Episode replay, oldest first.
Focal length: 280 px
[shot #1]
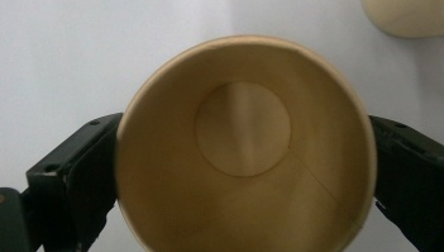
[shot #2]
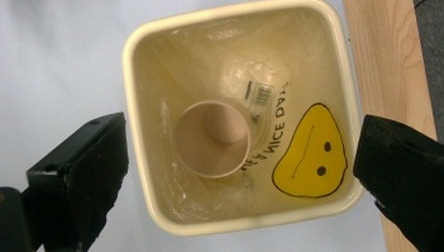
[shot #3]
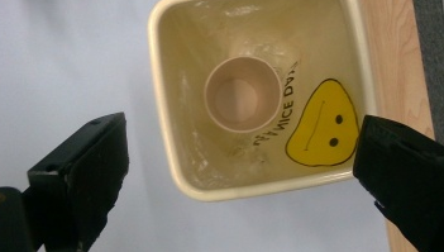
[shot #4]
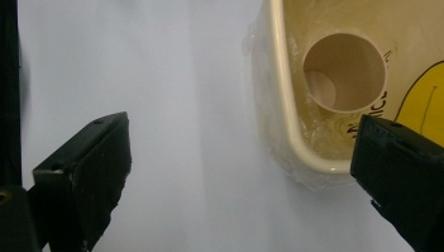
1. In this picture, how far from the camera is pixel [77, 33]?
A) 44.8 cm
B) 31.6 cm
B) 31.6 cm
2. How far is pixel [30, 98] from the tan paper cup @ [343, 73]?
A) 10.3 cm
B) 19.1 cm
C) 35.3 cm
C) 35.3 cm
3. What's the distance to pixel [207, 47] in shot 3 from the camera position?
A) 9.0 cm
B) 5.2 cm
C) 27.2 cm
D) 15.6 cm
C) 27.2 cm
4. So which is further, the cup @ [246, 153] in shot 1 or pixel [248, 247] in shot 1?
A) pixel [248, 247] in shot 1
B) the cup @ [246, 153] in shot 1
B) the cup @ [246, 153] in shot 1
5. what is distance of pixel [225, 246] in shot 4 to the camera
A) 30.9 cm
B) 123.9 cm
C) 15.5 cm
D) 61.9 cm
A) 30.9 cm
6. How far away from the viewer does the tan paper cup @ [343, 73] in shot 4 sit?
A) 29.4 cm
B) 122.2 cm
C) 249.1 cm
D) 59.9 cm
A) 29.4 cm
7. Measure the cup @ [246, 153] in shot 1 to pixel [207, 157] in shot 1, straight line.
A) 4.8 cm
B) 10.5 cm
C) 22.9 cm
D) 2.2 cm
D) 2.2 cm
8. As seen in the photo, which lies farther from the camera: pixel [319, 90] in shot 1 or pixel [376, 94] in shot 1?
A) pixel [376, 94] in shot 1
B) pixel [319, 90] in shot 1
A) pixel [376, 94] in shot 1
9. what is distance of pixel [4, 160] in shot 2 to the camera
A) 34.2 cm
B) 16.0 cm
A) 34.2 cm
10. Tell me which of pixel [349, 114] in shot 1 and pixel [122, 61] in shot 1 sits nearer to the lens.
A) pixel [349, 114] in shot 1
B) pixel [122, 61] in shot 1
A) pixel [349, 114] in shot 1
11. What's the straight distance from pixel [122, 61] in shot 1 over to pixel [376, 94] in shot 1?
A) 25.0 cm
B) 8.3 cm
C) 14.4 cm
C) 14.4 cm
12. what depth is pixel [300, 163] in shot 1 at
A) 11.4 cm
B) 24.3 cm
A) 11.4 cm
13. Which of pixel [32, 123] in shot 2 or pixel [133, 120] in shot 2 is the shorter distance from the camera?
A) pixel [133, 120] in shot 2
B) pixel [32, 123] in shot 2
A) pixel [133, 120] in shot 2
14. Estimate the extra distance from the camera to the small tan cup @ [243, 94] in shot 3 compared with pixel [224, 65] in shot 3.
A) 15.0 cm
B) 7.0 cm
B) 7.0 cm
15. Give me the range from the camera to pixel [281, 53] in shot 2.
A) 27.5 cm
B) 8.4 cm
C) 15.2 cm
A) 27.5 cm
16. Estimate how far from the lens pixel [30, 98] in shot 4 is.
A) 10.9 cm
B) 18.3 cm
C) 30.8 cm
C) 30.8 cm
